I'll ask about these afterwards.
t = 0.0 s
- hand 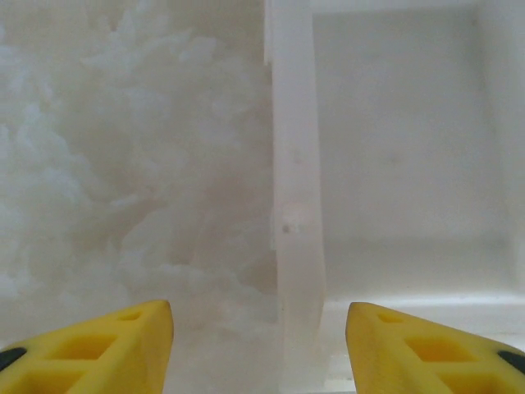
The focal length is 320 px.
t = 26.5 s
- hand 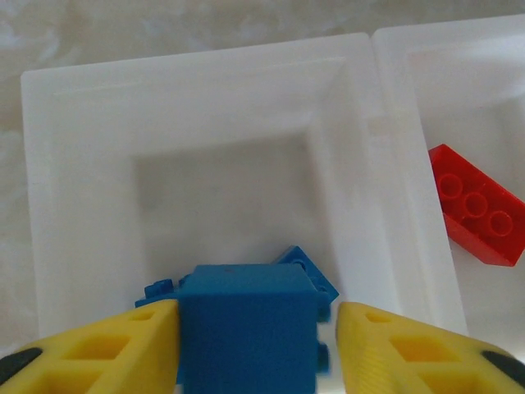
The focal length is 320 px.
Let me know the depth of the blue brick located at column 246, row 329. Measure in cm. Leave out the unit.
8.4
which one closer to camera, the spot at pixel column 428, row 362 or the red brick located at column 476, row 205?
spot at pixel column 428, row 362
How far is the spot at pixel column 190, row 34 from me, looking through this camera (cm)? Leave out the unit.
19.4
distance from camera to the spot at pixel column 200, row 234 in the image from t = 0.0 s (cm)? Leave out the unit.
15.1
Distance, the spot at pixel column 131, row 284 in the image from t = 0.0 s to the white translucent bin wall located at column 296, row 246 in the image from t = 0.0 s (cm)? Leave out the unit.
7.7
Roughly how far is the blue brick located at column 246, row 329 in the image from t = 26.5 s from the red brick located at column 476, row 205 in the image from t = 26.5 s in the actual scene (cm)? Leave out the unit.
14.5
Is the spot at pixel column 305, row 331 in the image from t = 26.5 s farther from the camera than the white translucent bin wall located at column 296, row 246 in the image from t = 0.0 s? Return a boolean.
False
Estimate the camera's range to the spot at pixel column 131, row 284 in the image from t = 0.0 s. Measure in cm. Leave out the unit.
14.8
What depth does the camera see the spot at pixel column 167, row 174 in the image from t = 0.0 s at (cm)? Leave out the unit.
15.6
